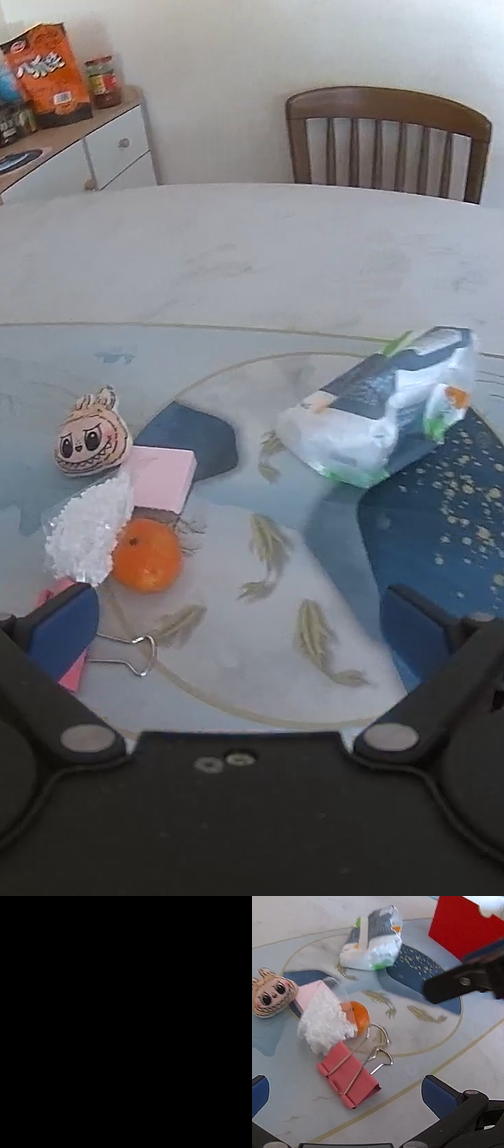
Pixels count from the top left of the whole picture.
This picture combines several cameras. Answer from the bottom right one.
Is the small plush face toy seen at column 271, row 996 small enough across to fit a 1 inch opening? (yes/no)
No.
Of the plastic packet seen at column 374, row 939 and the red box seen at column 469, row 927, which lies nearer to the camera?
The plastic packet.
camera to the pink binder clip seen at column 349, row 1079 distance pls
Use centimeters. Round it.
Depth: 19 centimeters.
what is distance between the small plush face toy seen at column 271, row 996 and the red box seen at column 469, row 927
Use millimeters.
My estimate is 333 millimeters.
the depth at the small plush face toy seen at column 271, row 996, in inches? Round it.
I'd say 9 inches.
